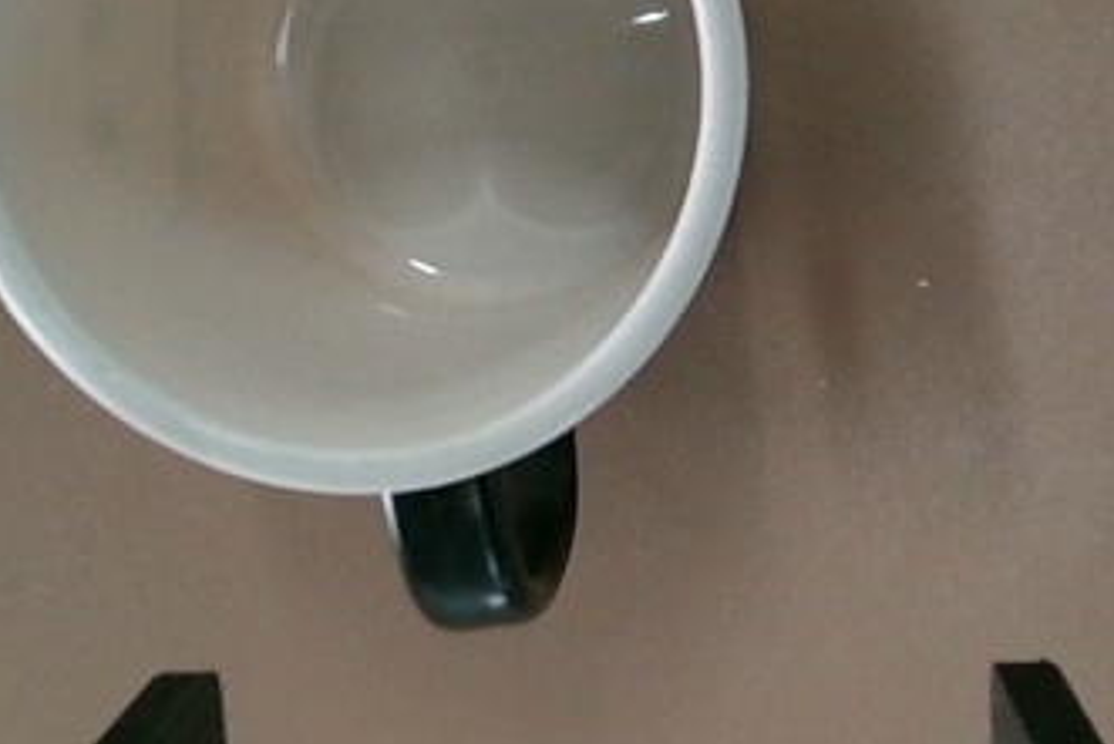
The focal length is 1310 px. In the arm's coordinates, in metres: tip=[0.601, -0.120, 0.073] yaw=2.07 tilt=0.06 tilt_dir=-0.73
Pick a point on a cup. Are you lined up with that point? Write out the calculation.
Cup: pixel (341, 72)
Spot straight below the gripper: (660, 477)
Error right in the image ~ -0.056 m
Error up in the image ~ 0.075 m
Image right, in the arm's axes = (cos(yaw), sin(yaw)) = (cos(2.07), sin(2.07)) = (-0.479, 0.878)
Image up, in the arm's axes = (-sin(yaw), cos(yaw)) = (-0.878, -0.479)
Move = error right * image right + error up * image up = -0.056 * (-0.479, 0.878) + 0.075 * (-0.878, -0.479) = (-0.039, -0.085) m
Goal = tip + move = (0.601, -0.120) + (-0.039, -0.085) = (0.562, -0.205) m
Length of the move = sqrt((-0.039)**2 + (-0.085)**2) = 0.094 m
Lined up (within 0.02 m)? 0.094 >= 0.02, so no
